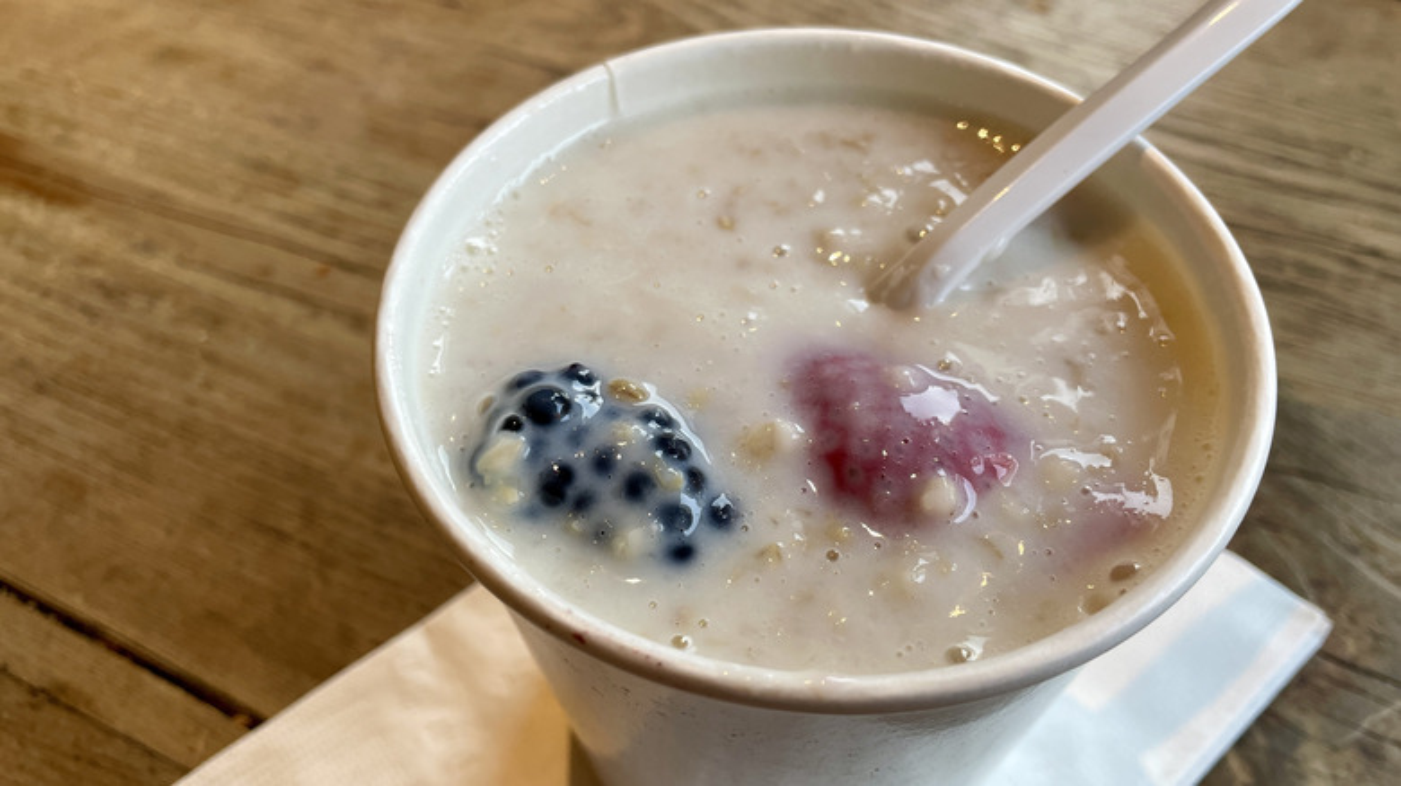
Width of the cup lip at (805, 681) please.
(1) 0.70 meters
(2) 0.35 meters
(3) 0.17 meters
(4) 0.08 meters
4
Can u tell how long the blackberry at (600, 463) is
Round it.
0.03 meters
